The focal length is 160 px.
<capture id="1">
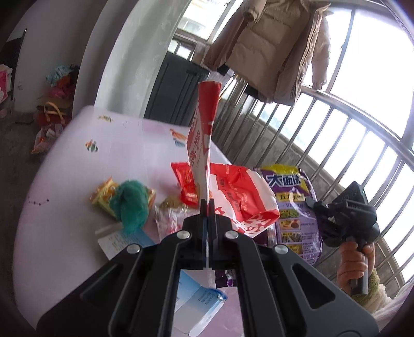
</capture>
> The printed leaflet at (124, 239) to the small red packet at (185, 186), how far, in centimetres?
17.2 centimetres
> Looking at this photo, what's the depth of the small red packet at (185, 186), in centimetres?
32.8 centimetres
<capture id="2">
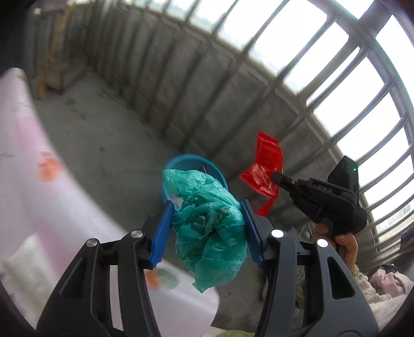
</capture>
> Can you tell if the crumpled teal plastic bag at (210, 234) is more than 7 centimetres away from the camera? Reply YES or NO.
YES
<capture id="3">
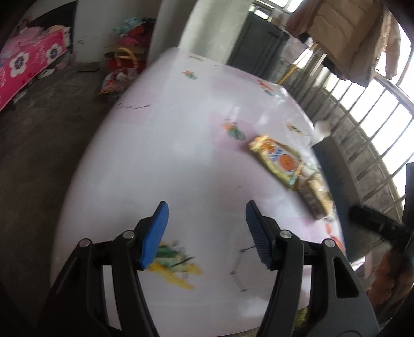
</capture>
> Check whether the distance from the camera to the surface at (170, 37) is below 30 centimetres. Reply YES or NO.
NO
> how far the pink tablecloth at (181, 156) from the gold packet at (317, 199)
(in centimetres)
21.9 centimetres
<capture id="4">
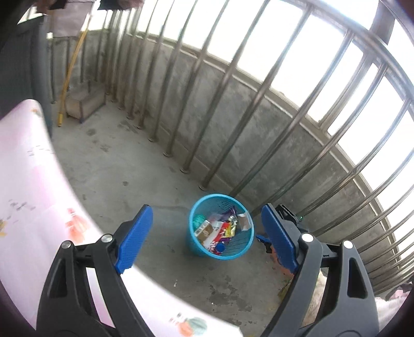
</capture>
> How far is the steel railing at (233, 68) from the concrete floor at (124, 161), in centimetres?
76.5 centimetres
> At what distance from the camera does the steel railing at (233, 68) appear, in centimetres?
58.7 centimetres
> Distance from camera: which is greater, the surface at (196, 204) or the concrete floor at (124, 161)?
the concrete floor at (124, 161)
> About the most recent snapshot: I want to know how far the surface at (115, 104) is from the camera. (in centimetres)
112.6 centimetres
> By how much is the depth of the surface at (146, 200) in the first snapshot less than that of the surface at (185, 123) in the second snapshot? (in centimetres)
69.6 centimetres
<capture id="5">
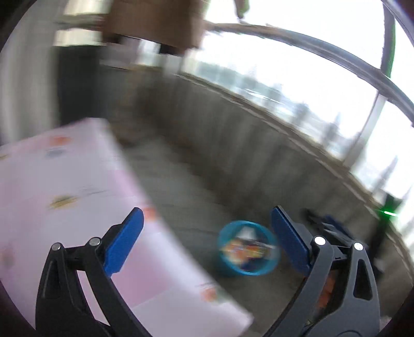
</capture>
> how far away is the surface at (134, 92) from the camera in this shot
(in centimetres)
143.8 centimetres
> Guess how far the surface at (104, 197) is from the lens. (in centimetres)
28.4 centimetres
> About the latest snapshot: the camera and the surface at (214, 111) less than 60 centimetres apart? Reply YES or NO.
NO
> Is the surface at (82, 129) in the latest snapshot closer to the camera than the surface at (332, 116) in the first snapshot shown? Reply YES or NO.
YES
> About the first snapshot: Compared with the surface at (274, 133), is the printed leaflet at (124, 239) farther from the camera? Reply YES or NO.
NO
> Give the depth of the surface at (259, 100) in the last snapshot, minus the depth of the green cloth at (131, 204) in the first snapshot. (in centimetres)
59.0 centimetres
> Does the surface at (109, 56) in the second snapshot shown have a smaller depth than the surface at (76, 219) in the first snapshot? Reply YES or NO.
NO
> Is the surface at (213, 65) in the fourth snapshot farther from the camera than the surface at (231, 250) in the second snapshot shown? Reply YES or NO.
YES
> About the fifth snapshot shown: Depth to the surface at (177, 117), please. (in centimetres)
133.7 centimetres
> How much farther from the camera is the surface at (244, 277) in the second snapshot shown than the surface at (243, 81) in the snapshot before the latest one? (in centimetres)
11.5 centimetres
